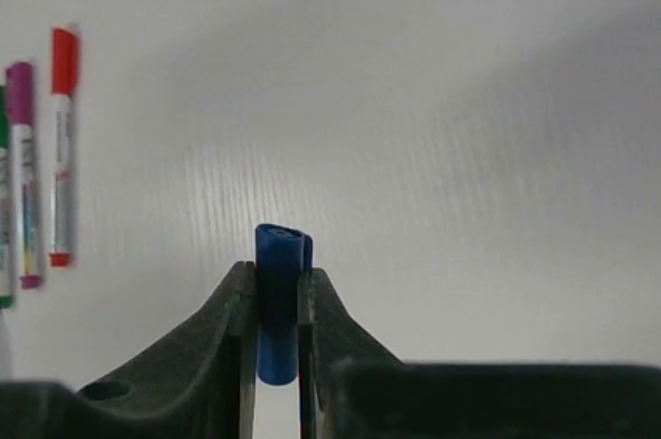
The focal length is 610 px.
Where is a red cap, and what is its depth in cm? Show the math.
Pixel: (64, 40)
Opposite edges: (64, 93), (66, 30)
Size in the image = √((66 − 64)² + (93 − 30)²) = 63 px
Actual size ≈ 3.8 cm
Distance = focal length × actual size / size in the image = 610 × 3.8 / 63 = 36.8 cm
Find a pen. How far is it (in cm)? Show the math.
Pixel: (19, 74)
Opposite edges: (18, 62), (29, 287)
Size in the image = √((29 − 18)² + (287 − 62)²) = 225 px
Actual size ≈ 13.8 cm
Distance = focal length × actual size / size in the image = 610 × 13.8 / 225 = 37.4 cm
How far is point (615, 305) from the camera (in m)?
0.22
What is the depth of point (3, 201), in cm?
37.0
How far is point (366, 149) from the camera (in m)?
0.27
